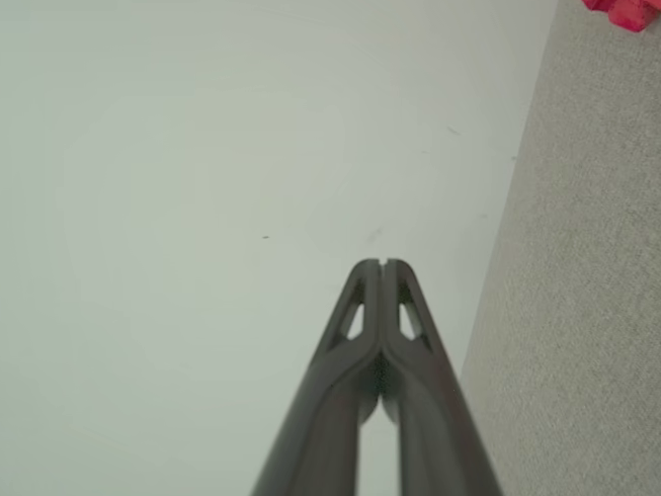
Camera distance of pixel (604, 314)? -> 7.8 inches.
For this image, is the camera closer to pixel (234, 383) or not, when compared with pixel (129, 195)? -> No.
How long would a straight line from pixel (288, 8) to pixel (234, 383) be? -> 13.0 inches.
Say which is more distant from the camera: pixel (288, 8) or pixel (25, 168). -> Pixel (25, 168).
